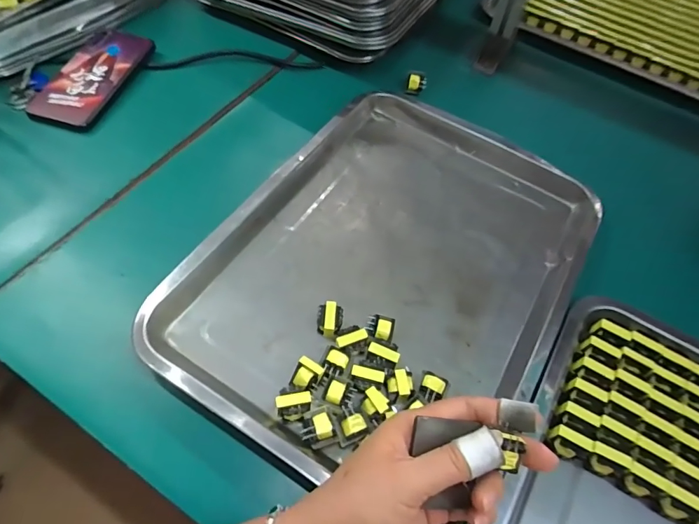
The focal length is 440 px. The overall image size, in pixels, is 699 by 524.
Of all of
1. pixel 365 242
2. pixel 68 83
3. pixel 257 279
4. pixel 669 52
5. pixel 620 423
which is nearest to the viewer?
pixel 620 423

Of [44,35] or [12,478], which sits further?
[12,478]

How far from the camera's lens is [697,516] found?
0.280m

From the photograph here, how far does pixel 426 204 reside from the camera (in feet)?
1.507

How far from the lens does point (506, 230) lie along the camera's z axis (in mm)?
444

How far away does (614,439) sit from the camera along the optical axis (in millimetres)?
310

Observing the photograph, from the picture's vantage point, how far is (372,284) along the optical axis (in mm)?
402

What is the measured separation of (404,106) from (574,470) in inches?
15.42

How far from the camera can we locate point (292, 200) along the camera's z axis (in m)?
0.426

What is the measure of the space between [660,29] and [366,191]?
1.727 ft

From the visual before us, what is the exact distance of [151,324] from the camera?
1.082 ft

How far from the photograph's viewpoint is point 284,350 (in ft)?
1.159

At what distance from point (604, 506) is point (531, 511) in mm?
52

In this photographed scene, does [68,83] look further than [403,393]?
Yes

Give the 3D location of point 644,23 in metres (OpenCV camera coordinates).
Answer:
(0.425, -0.344, 0.632)

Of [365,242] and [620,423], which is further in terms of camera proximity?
[365,242]

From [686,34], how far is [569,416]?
2.052 ft

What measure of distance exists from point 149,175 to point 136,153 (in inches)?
2.73

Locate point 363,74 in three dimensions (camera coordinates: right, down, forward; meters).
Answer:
(0.017, -0.237, 0.555)

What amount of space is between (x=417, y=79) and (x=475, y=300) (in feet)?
0.943

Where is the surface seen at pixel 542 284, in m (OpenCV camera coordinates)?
(0.175, 0.021, 0.397)

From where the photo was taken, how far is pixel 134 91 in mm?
511

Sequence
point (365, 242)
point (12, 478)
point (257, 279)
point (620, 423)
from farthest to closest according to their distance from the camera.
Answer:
point (12, 478)
point (365, 242)
point (257, 279)
point (620, 423)
